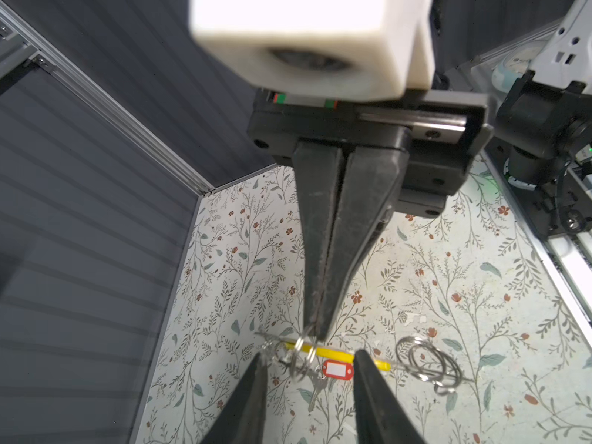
The actual distance between the point at column 433, row 262 and the point at column 25, row 76 is close to 32.3 in.
Depth-wise, the point at column 230, row 275 exceeds the point at column 503, row 364 by 11.5 in.
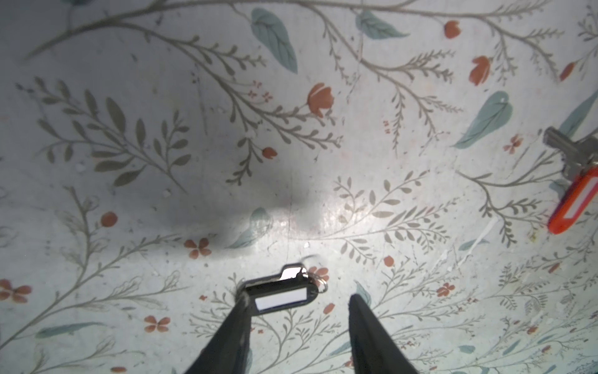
The actual distance between the point at column 179, row 15 and the point at column 441, row 306 is close to 8.9 in.
Depth-wise, the point at column 462, row 151 exceeds the point at column 179, row 15 by 1.6 in.
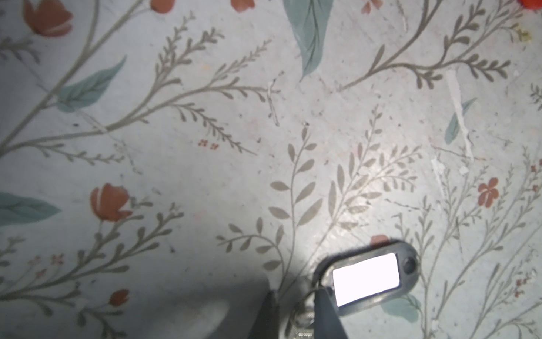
The actual distance between the point at column 421, row 64 and the point at column 439, row 122 is close to 1.0 in.
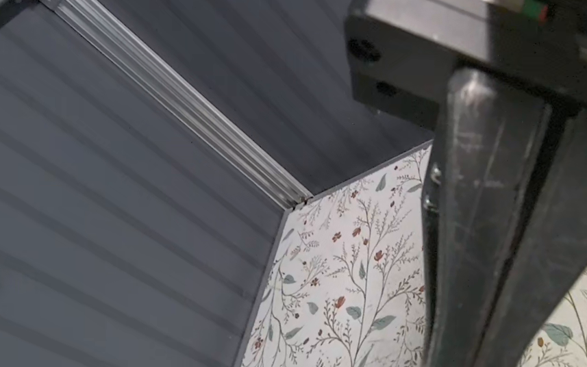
The actual distance between the point at column 130, row 336 and the point at column 338, row 276 is close to 10.2 in.
